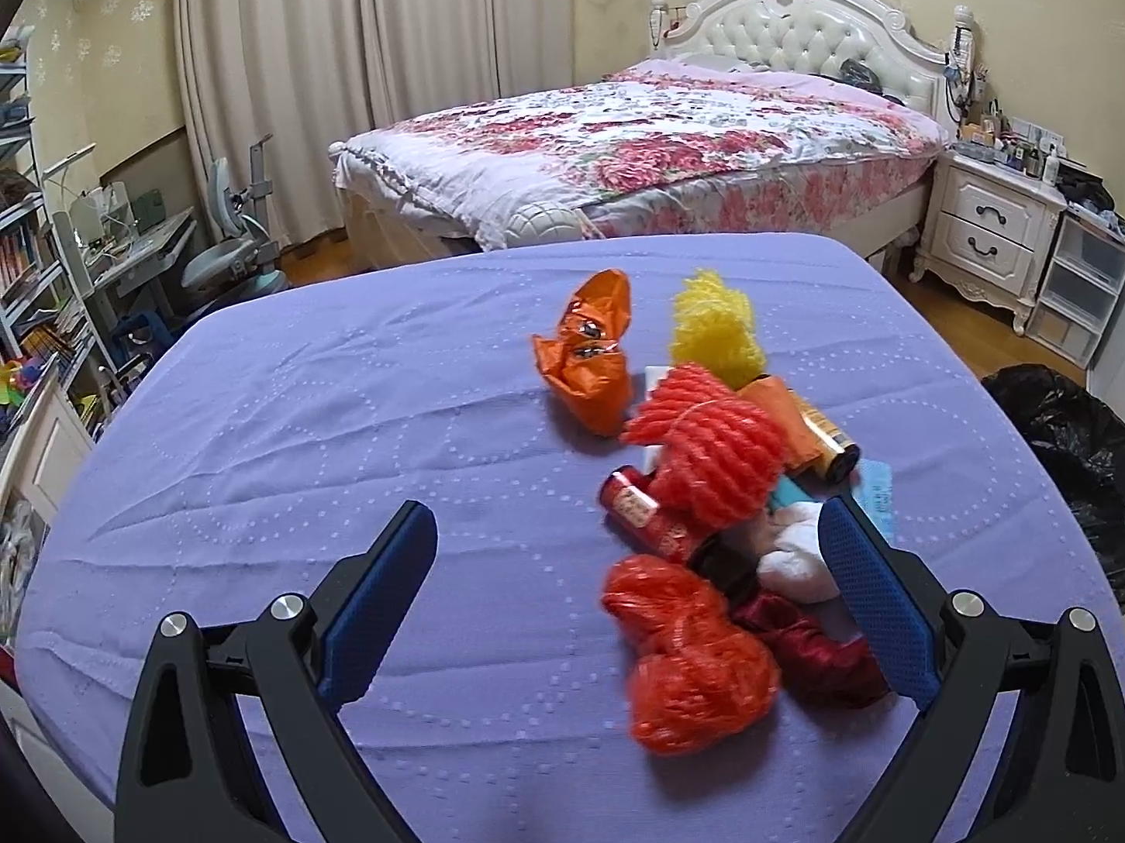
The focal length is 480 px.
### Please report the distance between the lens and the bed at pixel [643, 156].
69.9 centimetres

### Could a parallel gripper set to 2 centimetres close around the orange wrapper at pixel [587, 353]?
no

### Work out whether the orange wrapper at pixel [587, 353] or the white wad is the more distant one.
the orange wrapper

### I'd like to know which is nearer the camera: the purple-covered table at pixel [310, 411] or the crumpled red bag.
the crumpled red bag

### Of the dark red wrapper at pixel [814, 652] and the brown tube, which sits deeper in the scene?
the brown tube

